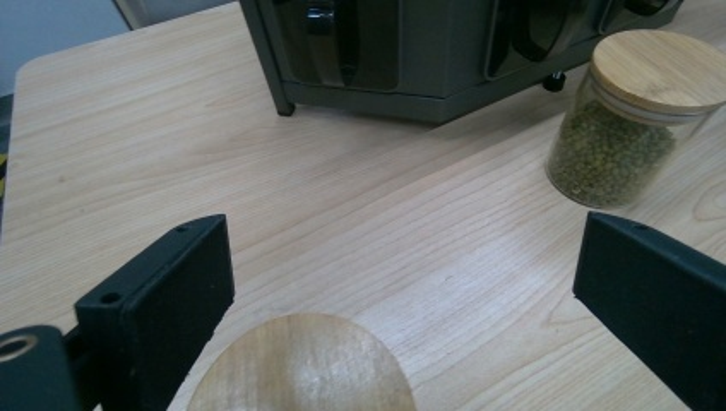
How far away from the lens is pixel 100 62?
0.354 meters

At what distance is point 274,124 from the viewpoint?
280 mm

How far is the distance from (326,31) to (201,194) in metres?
0.130

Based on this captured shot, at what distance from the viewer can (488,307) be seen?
0.189 m

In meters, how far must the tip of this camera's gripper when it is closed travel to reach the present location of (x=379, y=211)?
0.114

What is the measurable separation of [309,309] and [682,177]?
0.797 ft

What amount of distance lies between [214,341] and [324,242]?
7.7 centimetres

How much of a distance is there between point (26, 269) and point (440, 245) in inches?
9.58

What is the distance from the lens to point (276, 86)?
271 mm

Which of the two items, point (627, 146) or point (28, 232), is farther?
point (28, 232)

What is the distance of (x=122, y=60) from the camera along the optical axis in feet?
1.157

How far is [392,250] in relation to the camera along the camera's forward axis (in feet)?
0.692

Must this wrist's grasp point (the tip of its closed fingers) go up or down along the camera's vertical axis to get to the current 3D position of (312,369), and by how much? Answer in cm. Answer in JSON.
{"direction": "down", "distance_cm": 3.9}

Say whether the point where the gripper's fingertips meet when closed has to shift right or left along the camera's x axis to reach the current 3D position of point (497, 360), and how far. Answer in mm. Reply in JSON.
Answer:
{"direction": "right", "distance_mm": 53}

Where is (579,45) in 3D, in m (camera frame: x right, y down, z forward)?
(0.168, -0.125, 0.287)

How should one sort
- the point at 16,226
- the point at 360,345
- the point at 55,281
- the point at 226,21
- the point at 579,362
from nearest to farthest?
the point at 360,345
the point at 579,362
the point at 55,281
the point at 16,226
the point at 226,21

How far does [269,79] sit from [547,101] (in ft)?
0.684

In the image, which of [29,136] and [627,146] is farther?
[29,136]

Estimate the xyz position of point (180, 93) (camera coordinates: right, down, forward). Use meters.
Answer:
(-0.155, -0.096, 0.313)

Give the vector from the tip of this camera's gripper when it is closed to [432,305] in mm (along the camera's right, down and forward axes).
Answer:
(26, 44, 77)

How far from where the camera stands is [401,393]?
0.100 metres

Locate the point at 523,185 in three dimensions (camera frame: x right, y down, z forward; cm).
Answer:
(10.1, -1.3, 23.4)

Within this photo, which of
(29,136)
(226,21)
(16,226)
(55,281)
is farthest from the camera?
(226,21)

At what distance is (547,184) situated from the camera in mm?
234

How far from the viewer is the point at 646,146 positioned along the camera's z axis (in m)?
0.185

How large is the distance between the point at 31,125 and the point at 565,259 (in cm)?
40.4
